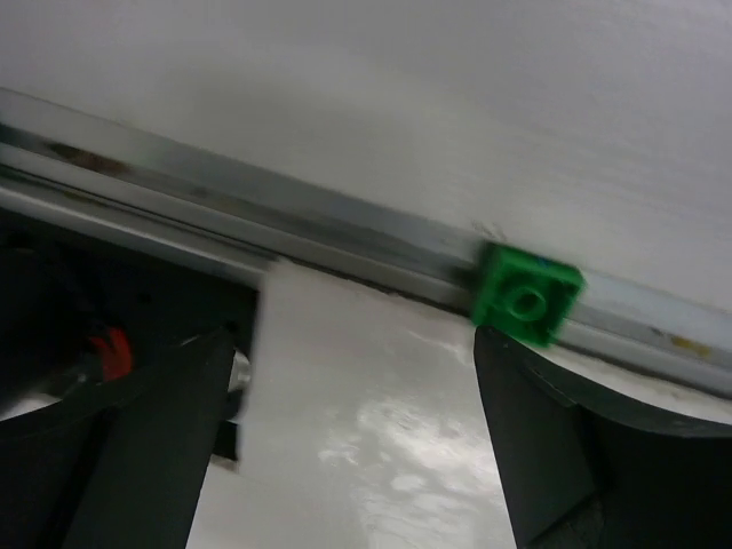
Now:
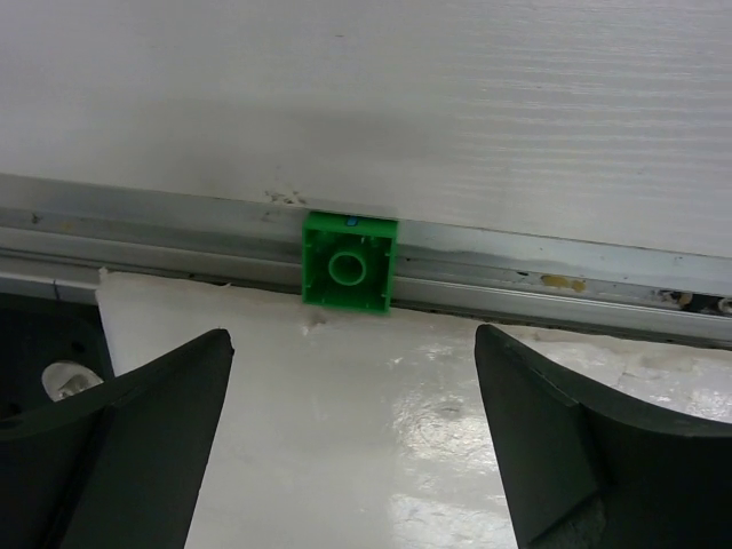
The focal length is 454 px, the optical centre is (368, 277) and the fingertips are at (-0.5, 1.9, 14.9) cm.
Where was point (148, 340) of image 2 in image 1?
[309, 334]
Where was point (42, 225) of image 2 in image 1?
[207, 201]
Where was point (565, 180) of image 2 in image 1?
out of view
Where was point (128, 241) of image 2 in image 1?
[303, 236]
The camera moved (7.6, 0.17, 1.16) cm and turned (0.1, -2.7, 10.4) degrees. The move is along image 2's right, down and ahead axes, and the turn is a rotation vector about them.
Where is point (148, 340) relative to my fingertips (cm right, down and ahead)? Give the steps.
Match in image 1: (309, 334)
Lens distortion: small
With the camera's turn undone = (309, 334) rotated by (-0.1, 2.7, -10.4) degrees = (342, 342)
Parallax in x = 342 - 148 = 194 px
Pixels from centre = 342 - 368 = -26 px
Depth = (focal length * move right - pixels from centre * move ahead) / parallax = (454 * 7.6 - (-26) * 1.16) / 194 = (3450.4 - (-30.16)) / 194 = 3480.56 / 194 = 17.9 cm
Right of the camera = (x - centre x) * depth / focal length = (148 - 368) * 17.9 / 454 = -8.7 cm
Down from the camera = (y - centre y) * depth / focal length = (340 - 277) * 17.9 / 454 = 2.5 cm
Offset = (right, down, depth) - fingertips = (-8.7, 2.5, 17.9) - (-0.5, 1.9, 14.9) = (-8.2, 0.6, 3.0) cm
Is that point where the fingertips would close? no
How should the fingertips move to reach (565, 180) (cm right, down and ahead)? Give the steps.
Match in image 1: out of view, so can't triangulate
Estimated depth ≈ 14.0 cm
Right of the camera = (x - centre x) * depth / focal length = (565 - 368) * 14.0 / 454 = 6.1 cm
Down from the camera = (y - centre y) * depth / focal length = (180 - 277) * 14.0 / 454 = -3.0 cm
Offset = (right, down, depth) - fingertips = (6.1, -3.0, 14.0) - (-0.5, 1.9, 14.9) = (6.6, -4.9, -0.9) cm
Is that point where the fingertips would close? no
